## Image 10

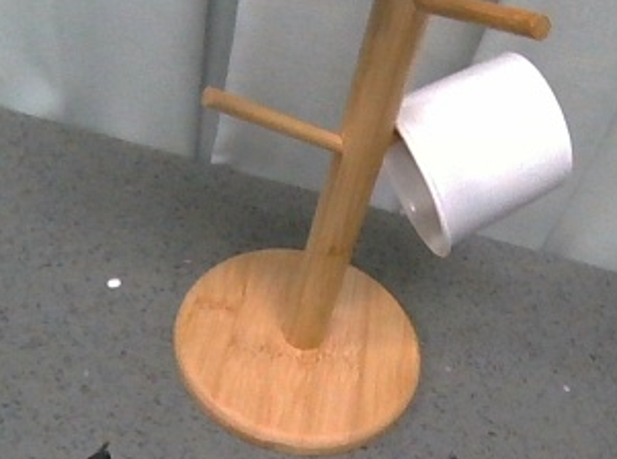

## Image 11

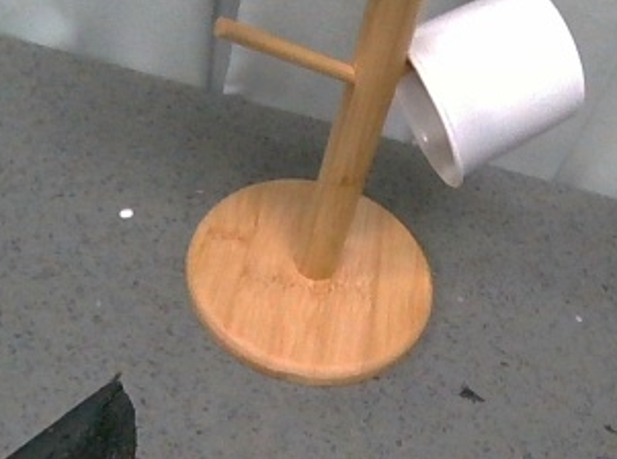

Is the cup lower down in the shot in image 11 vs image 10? no
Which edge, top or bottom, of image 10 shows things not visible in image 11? top
